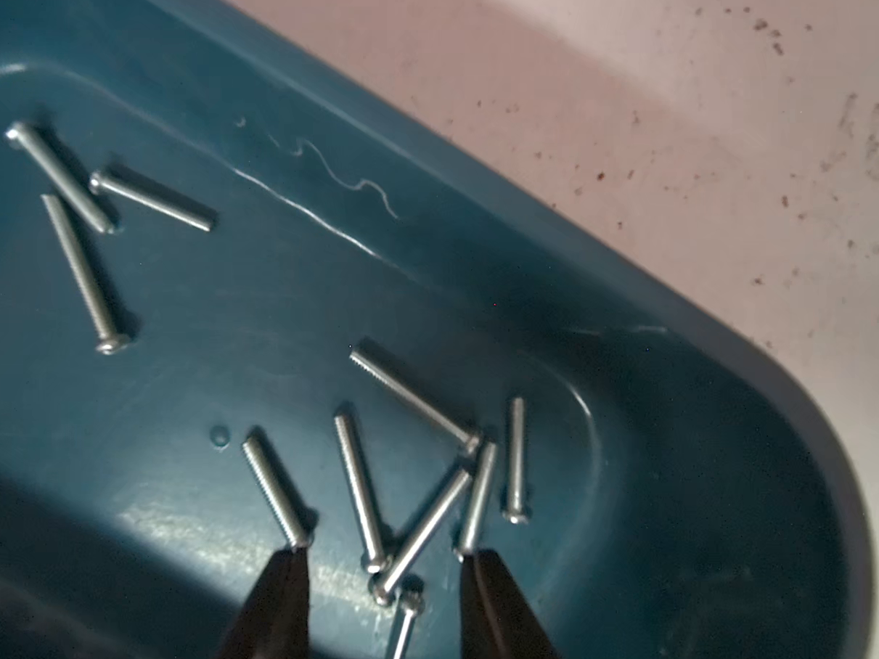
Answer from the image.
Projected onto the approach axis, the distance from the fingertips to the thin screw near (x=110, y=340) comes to 54 mm.
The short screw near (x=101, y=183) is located 121 mm from the end effector's fingertips.
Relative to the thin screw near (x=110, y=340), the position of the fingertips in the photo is lower.
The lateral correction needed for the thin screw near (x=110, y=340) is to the left.
